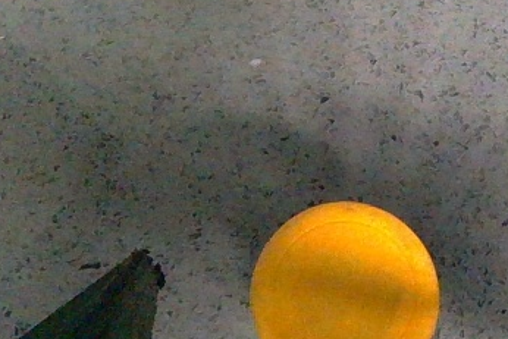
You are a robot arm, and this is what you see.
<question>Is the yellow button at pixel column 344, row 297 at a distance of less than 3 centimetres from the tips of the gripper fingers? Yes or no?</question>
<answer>Yes.</answer>
